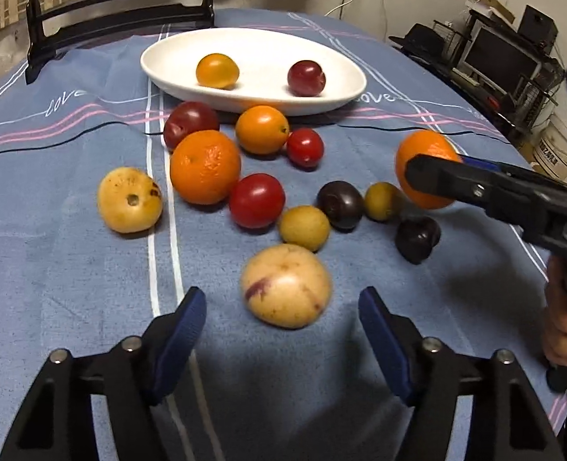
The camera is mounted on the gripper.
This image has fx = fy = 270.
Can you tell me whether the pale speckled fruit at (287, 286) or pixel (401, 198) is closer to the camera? the pale speckled fruit at (287, 286)
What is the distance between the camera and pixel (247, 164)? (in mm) 194 millimetres
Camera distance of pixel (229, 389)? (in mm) 104 millimetres
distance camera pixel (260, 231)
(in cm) 16.0 centimetres
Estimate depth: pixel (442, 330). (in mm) 136 millimetres
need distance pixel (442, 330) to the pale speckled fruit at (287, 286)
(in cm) 10.4 centimetres
